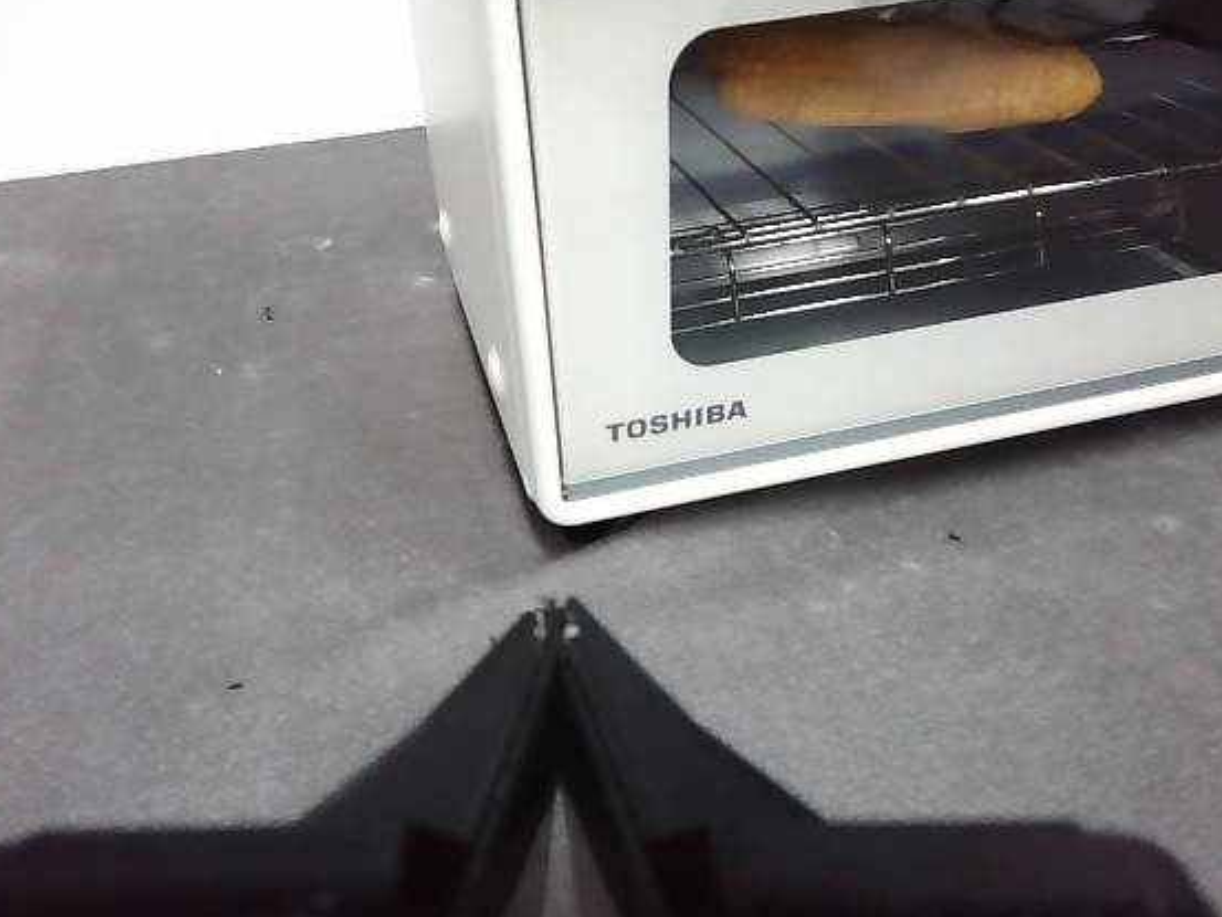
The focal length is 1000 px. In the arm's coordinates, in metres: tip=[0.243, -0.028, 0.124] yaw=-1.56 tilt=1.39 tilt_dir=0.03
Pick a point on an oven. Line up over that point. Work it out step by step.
Oven: pixel (597, 164)
Going straight down, the gripper lands: below the picture
Offset right in the picture ≈ 0.010 m
Offset up in the picture ≈ 0.141 m
Picture right, in the arm's axes = (cos(yaw), sin(yaw)) = (cos(-1.56), sin(-1.56)) = (0.011, -1.000)
Picture up, in the arm's axes = (-sin(yaw), cos(yaw)) = (1.000, 0.011)
Move = offset right × picture right + offset up × picture up = 0.010 × (0.011, -1.000) + 0.141 × (1.000, 0.011) = (0.141, -0.008) m
New position = tip + move = (0.243, -0.028) + (0.141, -0.008) = (0.384, -0.036) m
Length of the move = √(0.141² + (-0.008)²) = 0.141 m
Lined up before moving (within 0.02 m)? 0.141 ≥ 0.02, so no
